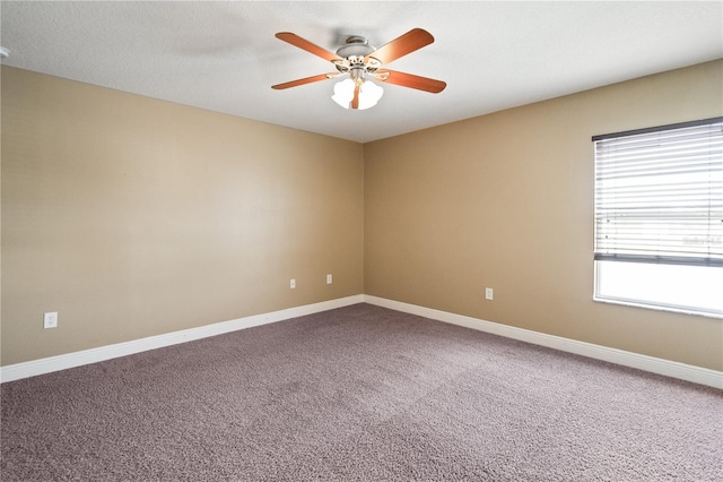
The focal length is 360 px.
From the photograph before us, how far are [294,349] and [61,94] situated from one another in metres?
2.89

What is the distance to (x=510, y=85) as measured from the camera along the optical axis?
3010 millimetres

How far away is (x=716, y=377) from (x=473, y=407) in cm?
186

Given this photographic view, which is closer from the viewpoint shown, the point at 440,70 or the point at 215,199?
the point at 440,70

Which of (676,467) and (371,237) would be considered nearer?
(676,467)

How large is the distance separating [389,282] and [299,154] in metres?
2.09

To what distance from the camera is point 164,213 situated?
11.3 ft

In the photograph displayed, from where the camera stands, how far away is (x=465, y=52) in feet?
7.97

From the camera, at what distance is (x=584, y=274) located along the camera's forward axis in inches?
126

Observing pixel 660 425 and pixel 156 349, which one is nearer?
pixel 660 425

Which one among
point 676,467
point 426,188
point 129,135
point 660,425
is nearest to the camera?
point 676,467

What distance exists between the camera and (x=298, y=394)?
98.1 inches

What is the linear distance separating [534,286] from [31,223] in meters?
4.40

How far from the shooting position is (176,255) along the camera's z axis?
354cm

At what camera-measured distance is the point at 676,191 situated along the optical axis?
9.02 ft

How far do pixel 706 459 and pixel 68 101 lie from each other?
15.9ft

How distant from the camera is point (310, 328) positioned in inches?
159

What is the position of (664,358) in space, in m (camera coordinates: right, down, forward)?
(2.38, 0.92, 2.79)

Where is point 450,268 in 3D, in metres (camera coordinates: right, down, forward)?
(1.06, 0.33, 4.26)

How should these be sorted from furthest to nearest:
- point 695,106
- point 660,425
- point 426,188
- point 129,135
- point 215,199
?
point 426,188 > point 215,199 > point 129,135 > point 695,106 > point 660,425

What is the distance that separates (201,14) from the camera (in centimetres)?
199

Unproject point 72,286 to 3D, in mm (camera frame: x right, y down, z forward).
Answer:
(-2403, 381, 2959)

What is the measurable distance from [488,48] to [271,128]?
266 cm
